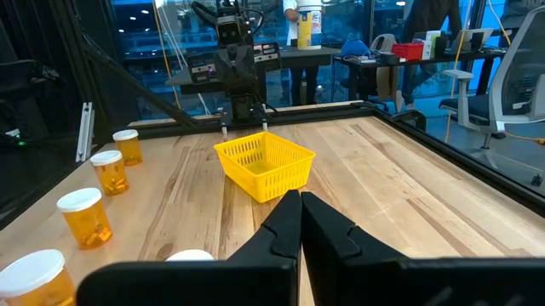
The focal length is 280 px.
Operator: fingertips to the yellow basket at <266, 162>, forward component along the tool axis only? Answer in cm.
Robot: 40.0 cm
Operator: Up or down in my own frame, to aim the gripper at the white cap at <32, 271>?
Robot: down
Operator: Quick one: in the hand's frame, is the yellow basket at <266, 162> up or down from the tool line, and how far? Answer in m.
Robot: 0.150 m down
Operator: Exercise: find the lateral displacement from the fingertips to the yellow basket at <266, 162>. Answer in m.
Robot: 0.035 m left
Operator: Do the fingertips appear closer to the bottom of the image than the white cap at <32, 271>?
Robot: no
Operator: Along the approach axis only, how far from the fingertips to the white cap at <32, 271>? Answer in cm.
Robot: 8.3 cm
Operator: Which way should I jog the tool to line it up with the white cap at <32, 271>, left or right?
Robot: left
